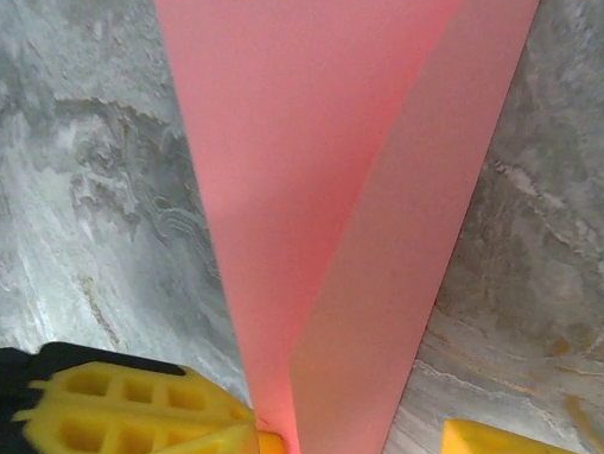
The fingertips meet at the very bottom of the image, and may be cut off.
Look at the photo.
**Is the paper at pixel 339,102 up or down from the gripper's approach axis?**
Up.

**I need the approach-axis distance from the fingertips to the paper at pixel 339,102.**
2.8in.

